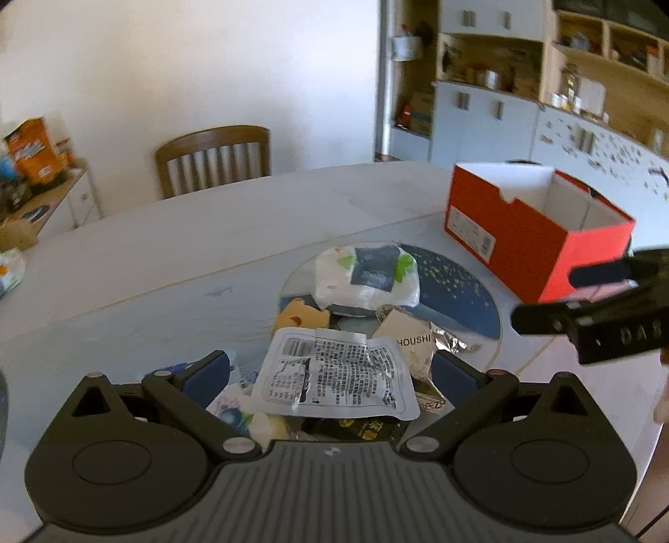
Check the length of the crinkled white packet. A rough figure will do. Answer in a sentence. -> A ruler laid along the crinkled white packet would read about 109 millimetres.
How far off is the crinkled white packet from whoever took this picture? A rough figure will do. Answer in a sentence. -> The camera sees the crinkled white packet at a depth of 208 millimetres.
